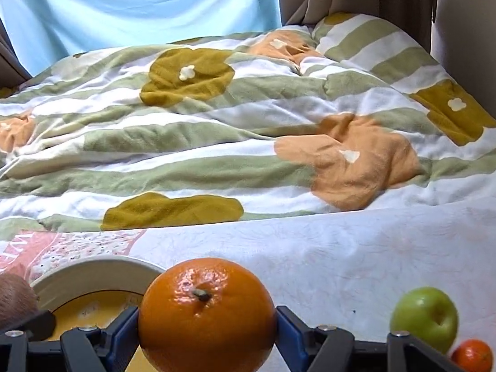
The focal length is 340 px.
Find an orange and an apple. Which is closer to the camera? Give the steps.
Orange: pixel (208, 324), depth: about 11.3 cm
Apple: pixel (424, 312), depth: about 18.0 cm
Depths: 11.3 < 18.0
Closer to the camera: orange
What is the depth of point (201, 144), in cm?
69.1
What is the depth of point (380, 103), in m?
0.632
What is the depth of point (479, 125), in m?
0.538
